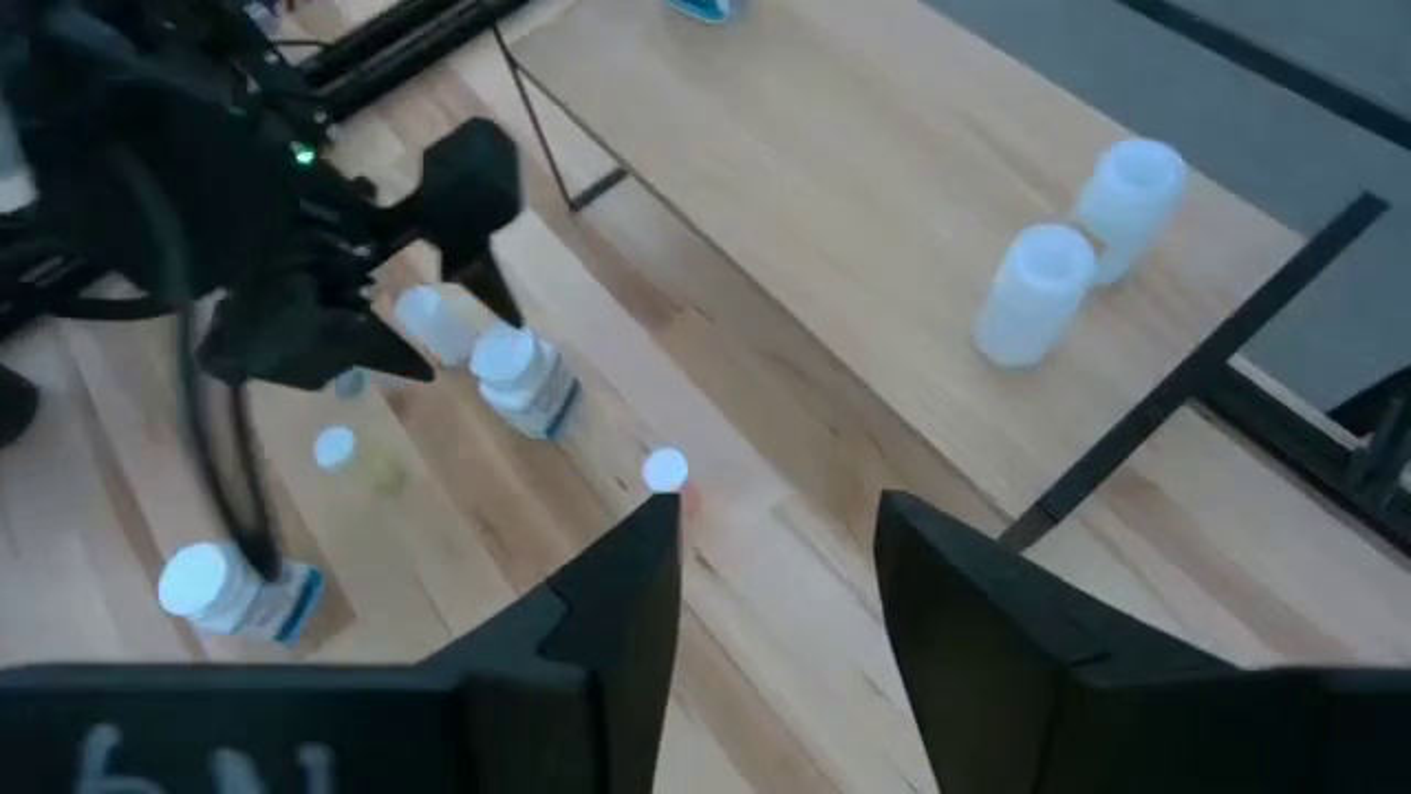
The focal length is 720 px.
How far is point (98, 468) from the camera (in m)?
0.524
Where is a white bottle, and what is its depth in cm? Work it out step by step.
Location: (516, 362)
Edges: (497, 411), (547, 344)
Apparent size = √((547 − 497)² + (411 − 344)²) = 84 px
Physical size ≈ 5.1 cm
Distance = focal length × physical size ÷ apparent size = 720 × 5.1 ÷ 84 = 43.7 cm
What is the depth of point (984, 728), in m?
0.072
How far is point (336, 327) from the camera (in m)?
0.292
